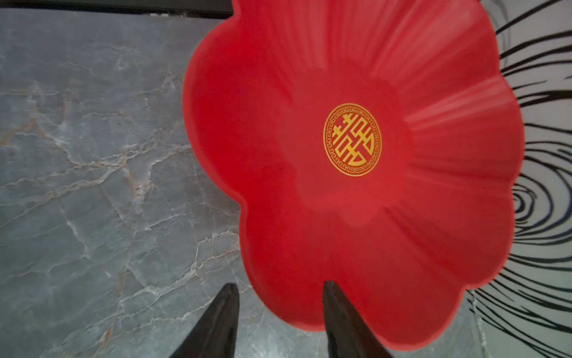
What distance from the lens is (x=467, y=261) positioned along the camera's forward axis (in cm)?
14.9

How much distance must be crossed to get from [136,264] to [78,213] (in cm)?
4.3

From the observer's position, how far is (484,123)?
6.59 inches

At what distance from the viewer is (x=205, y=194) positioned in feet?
0.455

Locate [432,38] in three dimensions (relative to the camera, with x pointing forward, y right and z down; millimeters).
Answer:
(158, 121, -103)

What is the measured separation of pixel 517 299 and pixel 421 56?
0.873 feet

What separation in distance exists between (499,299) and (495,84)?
0.230 m

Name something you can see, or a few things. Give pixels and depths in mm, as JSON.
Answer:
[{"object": "red flower-shaped fruit bowl", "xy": [340, 217], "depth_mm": 153}]

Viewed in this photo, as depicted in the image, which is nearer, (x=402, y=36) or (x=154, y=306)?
(x=154, y=306)

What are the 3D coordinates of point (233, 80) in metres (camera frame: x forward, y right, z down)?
(0.110, -0.026, -0.050)

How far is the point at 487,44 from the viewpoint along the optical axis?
155mm

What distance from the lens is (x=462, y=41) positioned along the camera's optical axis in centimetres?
15.8

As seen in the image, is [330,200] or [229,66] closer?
[229,66]

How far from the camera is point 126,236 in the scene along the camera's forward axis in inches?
4.87

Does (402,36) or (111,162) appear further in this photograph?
(402,36)

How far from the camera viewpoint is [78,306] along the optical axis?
4.52 inches

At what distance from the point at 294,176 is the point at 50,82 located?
0.512 feet

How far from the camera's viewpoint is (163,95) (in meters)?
0.135
